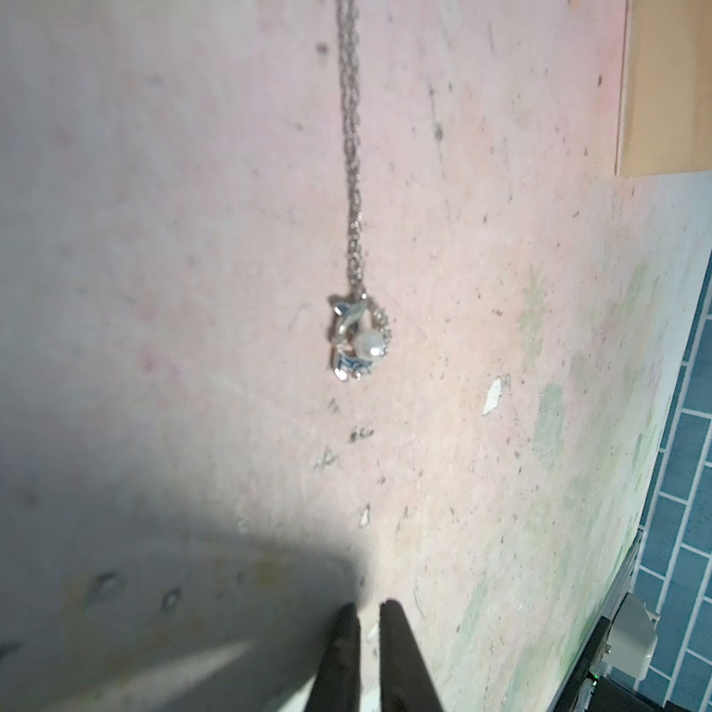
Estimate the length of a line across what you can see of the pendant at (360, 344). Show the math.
True size ≈ 1.5 cm
Edges: (359, 297), (361, 376)
Size in pixels = sqrt((361 - 359)^2 + (376 - 297)^2) = 79 px
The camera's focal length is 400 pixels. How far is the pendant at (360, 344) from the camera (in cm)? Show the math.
Depth = focal length * true size / size in pixels = 400 * 1.5 / 79 = 7.6 cm
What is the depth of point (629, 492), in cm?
43.4
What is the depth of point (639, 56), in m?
0.141
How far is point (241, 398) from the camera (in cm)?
6.3
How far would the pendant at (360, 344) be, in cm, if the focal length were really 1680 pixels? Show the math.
Depth = focal length * true size / size in pixels = 1680 * 1.5 / 79 = 31.9 cm
